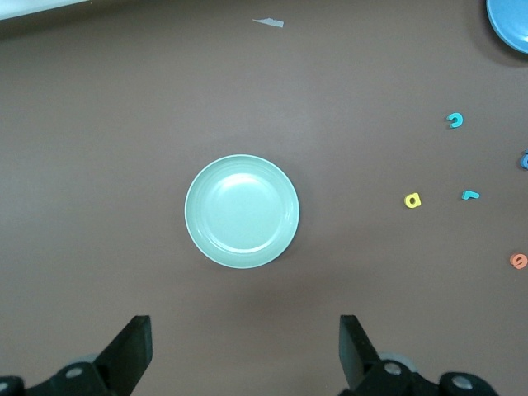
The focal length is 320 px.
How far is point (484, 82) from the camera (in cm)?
54.7
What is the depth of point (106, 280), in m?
0.590
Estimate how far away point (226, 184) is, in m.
0.565
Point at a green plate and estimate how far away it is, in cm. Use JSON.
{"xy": [242, 211], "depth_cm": 56.8}
